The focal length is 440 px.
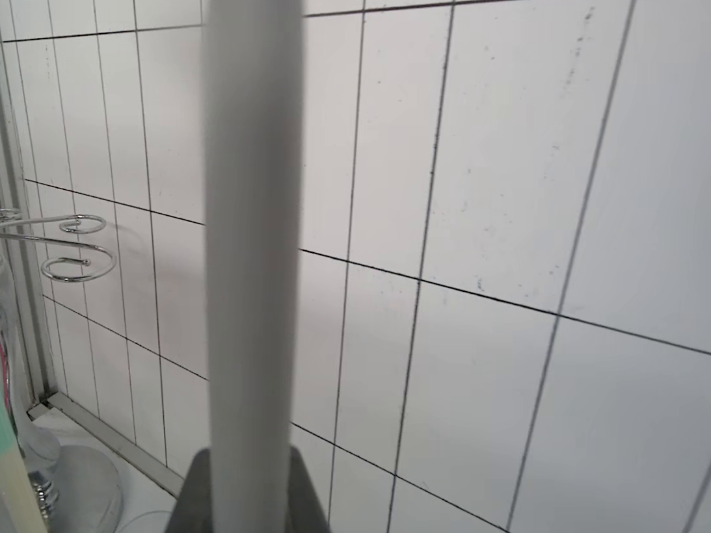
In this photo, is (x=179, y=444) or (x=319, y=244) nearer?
(x=319, y=244)

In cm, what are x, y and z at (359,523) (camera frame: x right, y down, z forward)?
(-0.3, 20.6, 41.1)

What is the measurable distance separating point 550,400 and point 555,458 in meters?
0.037

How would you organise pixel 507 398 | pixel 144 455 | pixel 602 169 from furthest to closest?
pixel 144 455
pixel 507 398
pixel 602 169

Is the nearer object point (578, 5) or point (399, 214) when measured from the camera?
point (578, 5)

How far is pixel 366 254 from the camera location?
32.5cm

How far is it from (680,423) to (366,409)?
0.182 m

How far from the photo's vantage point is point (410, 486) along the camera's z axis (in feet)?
1.231

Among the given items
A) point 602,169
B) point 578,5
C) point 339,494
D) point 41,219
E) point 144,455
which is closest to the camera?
point 578,5

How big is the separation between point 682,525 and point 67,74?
0.569m

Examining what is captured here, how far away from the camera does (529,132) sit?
26.2cm

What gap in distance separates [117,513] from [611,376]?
0.465 metres

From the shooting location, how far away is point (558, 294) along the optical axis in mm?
285

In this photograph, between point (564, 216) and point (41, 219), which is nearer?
point (564, 216)

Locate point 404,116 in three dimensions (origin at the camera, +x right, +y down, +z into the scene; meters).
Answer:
(0.028, -0.089, 0.282)

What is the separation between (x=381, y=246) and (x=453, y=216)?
52mm

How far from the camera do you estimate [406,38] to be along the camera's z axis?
26.7 cm

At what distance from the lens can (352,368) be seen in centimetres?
36.4

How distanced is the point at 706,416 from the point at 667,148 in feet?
0.418

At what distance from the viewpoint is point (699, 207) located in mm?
248

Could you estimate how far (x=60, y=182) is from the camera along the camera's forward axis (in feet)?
1.462

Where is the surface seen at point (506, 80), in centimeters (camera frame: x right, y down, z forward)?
(7.8, -9.5, 25.7)

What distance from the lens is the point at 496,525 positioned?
0.358 metres
